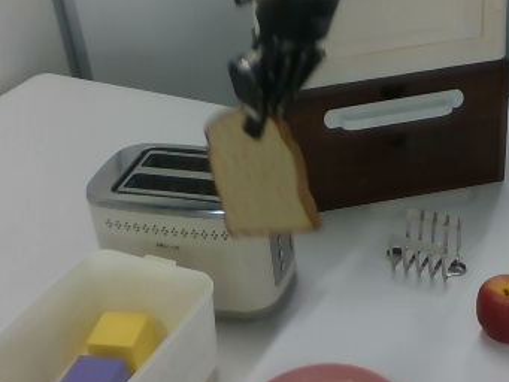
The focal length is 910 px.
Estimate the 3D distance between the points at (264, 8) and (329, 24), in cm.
6.4
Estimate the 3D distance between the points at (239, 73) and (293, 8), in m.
0.08
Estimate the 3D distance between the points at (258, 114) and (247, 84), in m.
0.07
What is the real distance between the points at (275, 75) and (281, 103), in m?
0.05
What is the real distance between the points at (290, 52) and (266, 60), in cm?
3.5
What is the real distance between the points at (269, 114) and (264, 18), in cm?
12.1
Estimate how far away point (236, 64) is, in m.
0.87
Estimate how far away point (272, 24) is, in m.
0.86
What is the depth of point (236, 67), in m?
0.87
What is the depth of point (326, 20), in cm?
85.9
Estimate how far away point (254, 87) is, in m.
0.88
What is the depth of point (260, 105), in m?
0.91
